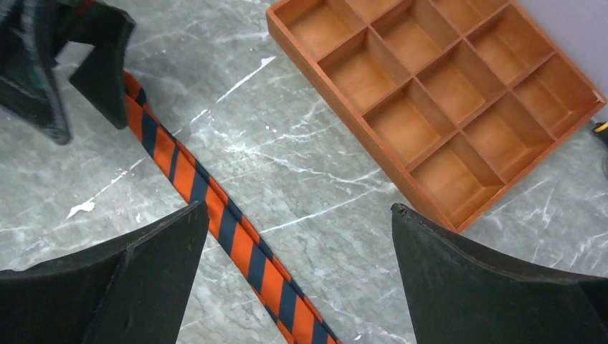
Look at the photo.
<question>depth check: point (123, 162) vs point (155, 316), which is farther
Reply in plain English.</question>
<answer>In terms of distance to the camera, between point (123, 162) and point (155, 316) the larger belongs to point (123, 162).</answer>
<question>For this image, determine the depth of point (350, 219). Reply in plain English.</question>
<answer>The camera depth at point (350, 219) is 39.1 centimetres.</answer>
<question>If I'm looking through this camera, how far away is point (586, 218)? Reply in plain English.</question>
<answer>From the lens, point (586, 218) is about 40.1 centimetres away.</answer>
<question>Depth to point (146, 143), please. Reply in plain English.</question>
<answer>Along the camera's viewing axis, point (146, 143) is 39.0 centimetres out.</answer>
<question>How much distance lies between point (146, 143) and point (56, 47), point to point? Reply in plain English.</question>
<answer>Taking depth into account, point (146, 143) and point (56, 47) are 13.1 centimetres apart.</answer>
